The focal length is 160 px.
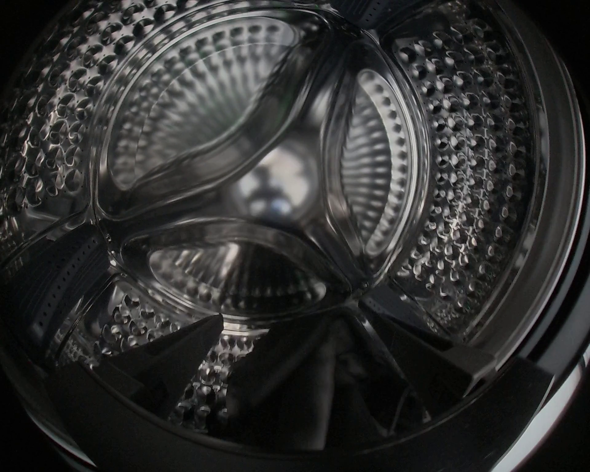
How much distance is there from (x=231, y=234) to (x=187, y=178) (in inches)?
3.14

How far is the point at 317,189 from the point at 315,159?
0.107 ft

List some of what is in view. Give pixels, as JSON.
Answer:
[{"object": "drum", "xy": [478, 154]}]

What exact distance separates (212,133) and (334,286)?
0.280 metres

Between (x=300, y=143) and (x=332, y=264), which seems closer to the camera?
(x=300, y=143)

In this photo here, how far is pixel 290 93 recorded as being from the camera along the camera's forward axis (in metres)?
0.125

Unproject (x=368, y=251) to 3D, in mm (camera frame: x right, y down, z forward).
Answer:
(125, 27, 255)

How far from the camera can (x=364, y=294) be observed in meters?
0.262

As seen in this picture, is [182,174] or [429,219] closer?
[182,174]

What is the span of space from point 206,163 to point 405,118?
0.830ft

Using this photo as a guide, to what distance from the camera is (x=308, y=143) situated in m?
0.147

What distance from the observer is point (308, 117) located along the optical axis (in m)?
0.136

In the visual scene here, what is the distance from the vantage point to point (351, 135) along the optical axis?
162 millimetres

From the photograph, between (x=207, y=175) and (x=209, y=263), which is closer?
(x=207, y=175)

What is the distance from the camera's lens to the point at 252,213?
172 mm

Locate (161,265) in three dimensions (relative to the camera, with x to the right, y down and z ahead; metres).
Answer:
(-0.174, 0.039, 0.170)

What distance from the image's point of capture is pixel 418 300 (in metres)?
0.209

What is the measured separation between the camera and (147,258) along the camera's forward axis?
168 mm
